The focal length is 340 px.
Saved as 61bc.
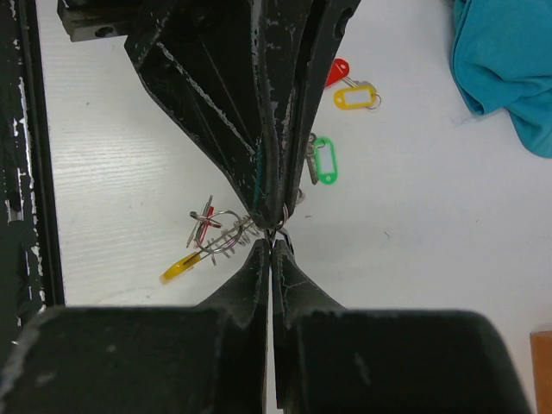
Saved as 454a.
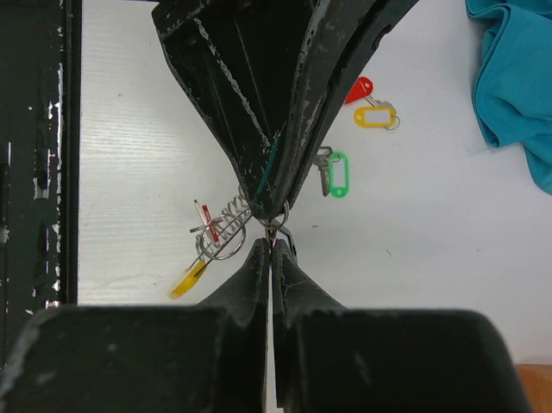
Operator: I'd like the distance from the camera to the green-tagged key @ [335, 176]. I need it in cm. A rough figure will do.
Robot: 35 cm
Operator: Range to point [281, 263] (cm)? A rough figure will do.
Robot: 11 cm
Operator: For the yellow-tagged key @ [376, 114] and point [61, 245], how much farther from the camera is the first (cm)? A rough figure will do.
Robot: 8 cm
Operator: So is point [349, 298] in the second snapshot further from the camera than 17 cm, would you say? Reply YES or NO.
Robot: YES
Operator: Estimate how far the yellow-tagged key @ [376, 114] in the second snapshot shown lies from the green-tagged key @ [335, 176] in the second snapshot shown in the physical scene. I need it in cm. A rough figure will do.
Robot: 9 cm
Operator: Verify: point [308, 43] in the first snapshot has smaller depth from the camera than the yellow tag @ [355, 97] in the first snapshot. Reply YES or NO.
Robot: YES
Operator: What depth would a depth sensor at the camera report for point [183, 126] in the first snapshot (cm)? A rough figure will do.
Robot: 13 cm
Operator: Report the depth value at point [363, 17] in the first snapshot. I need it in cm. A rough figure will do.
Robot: 37 cm
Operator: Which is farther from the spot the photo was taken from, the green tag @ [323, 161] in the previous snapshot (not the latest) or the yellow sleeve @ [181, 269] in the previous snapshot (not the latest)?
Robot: The green tag
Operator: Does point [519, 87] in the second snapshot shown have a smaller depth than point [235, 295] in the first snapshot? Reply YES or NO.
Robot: NO
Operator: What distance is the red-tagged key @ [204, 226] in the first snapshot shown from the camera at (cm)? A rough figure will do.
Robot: 31 cm
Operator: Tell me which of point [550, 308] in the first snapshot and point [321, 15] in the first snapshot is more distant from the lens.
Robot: Point [550, 308] in the first snapshot
